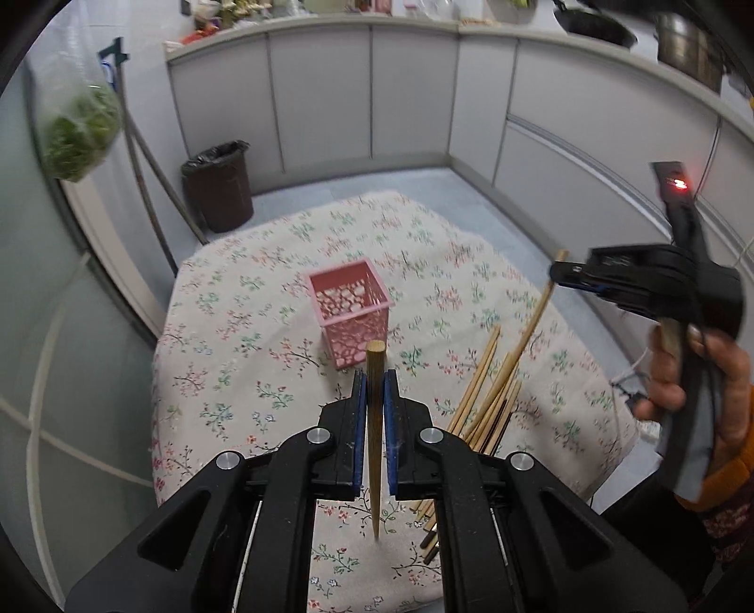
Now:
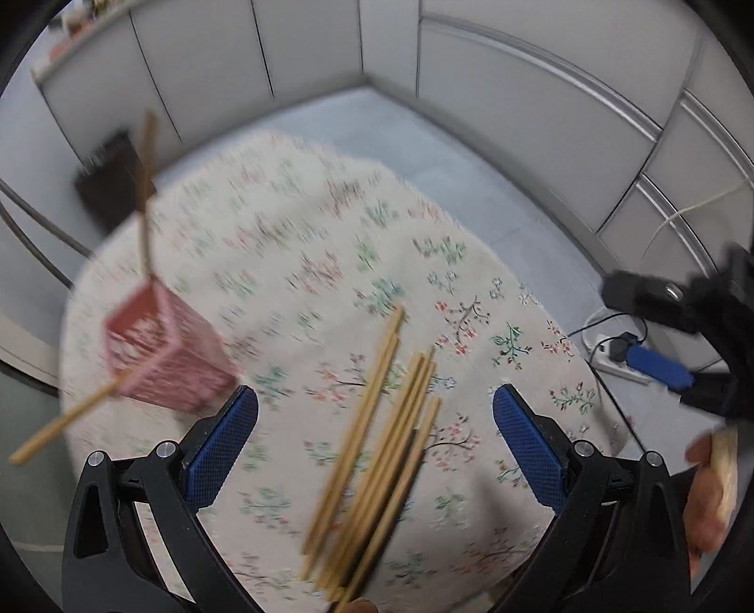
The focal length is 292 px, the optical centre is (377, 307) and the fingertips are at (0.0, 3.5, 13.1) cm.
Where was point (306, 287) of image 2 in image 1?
[438, 305]
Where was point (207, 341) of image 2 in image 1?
[387, 316]
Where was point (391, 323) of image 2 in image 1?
[493, 336]
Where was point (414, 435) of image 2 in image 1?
[505, 403]
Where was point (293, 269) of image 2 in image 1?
[430, 293]
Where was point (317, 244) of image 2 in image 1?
[445, 280]
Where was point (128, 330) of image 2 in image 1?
[335, 288]
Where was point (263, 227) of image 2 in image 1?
[407, 260]
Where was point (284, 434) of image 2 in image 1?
[420, 391]
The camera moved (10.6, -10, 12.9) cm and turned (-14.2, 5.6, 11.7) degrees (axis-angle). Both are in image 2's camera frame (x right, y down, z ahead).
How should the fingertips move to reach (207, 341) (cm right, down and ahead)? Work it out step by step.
In image 1: (387, 316)
Lens distortion: too large to triangulate
Depth ≈ 21.8 cm
Right of the camera ≈ -14.6 cm
Down from the camera ≈ 2.8 cm
Offset = (right, down, depth) − fingertips = (-14.6, 2.8, 21.8) − (0.0, 3.5, 13.1) = (-14.6, -0.7, 8.7) cm
Between the fingers? no
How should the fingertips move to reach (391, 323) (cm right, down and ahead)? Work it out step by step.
In image 1: (493, 336)
Lens distortion: small
Corrected for the turn = (493, 336) rotated by (14.2, -5.6, -11.7) degrees = (459, 243)
Disparity in y = 243 − 323 = -80 px
Pixels from centre = 243 − 307 = -64 px
Depth = (focal length × move down − pixels from centre × move ahead) ÷ disparity = (292 × (-10) − (-64) × 12.9) ÷ (-80) = (-2920 − (-825.6)) ÷ (-80) = -2094.4 ÷ (-80) = 26.2 cm
Right of the camera = (x − centre x) × depth ÷ focal length = (391 − 377) × 26.2 ÷ 292 = 1.3 cm
Down from the camera = (y − centre y) × depth ÷ focal length = (323 − 307) × 26.2 ÷ 292 = 1.4 cm
Offset = (right, down, depth) − fingertips = (1.3, 1.4, 26.2) − (0.0, 3.5, 13.1) = (1.3, -2.1, 13.1) cm
Between the fingers? no
